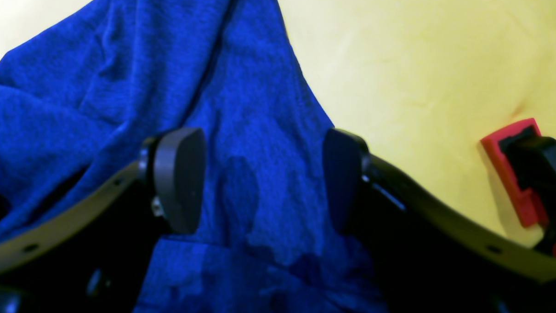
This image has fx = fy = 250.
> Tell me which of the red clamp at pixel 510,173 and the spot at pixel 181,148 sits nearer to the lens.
The spot at pixel 181,148
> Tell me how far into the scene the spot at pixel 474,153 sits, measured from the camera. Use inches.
About 5.3 in
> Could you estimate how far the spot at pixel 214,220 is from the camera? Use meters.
About 0.143 m
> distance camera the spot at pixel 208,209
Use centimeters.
About 14.3 cm
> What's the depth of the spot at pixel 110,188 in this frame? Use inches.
About 2.9 in
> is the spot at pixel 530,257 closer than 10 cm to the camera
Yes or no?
Yes
